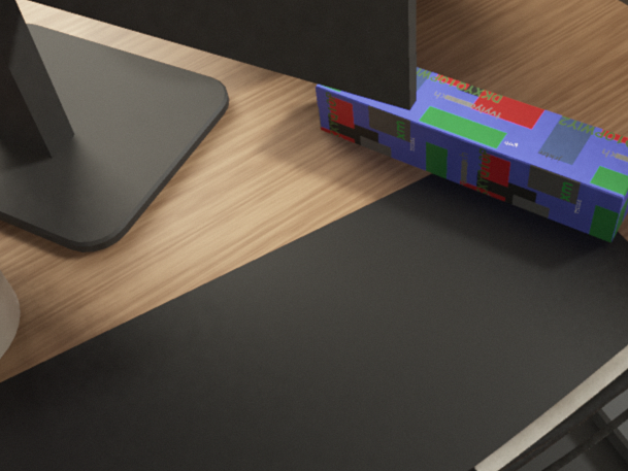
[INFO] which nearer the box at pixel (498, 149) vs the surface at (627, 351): the surface at (627, 351)
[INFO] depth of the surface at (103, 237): 0.544 metres
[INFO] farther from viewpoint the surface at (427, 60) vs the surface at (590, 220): the surface at (427, 60)
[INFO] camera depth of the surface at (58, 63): 0.658 metres
